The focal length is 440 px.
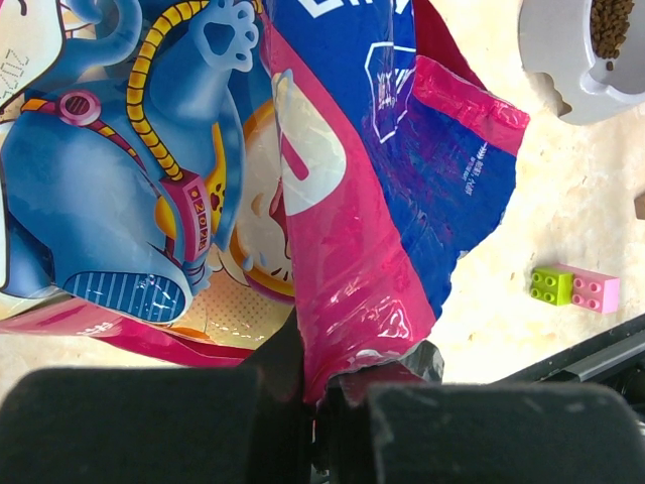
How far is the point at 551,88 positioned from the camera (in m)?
0.415

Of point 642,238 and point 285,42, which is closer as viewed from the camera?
point 285,42

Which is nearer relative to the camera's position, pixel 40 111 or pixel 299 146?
pixel 299 146

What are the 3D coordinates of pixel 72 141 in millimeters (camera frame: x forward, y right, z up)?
(116, -67, 27)

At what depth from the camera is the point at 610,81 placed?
0.425 m

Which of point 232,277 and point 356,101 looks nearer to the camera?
point 356,101

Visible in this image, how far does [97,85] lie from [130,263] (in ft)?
0.165

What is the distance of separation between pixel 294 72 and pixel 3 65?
0.083 meters

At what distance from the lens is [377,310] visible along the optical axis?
3.41 inches

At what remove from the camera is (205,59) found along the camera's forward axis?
0.120 meters

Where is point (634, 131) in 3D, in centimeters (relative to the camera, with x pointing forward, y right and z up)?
(46.9, 33.9, 12.0)

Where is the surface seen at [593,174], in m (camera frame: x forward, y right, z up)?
(0.455, 0.285, 0.071)

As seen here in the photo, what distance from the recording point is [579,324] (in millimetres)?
486

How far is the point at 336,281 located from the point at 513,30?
39.8 centimetres

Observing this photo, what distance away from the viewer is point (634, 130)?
1.537ft

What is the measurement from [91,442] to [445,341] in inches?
16.32

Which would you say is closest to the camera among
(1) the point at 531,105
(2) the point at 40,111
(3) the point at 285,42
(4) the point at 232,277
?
(3) the point at 285,42

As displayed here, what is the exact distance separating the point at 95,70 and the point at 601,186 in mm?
500

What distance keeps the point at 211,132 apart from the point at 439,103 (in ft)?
0.259

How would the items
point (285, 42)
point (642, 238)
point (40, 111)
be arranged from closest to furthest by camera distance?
point (285, 42) < point (40, 111) < point (642, 238)

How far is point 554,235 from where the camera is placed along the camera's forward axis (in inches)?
17.66

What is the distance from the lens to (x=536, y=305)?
0.455m

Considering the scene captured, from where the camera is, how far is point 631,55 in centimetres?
42.7
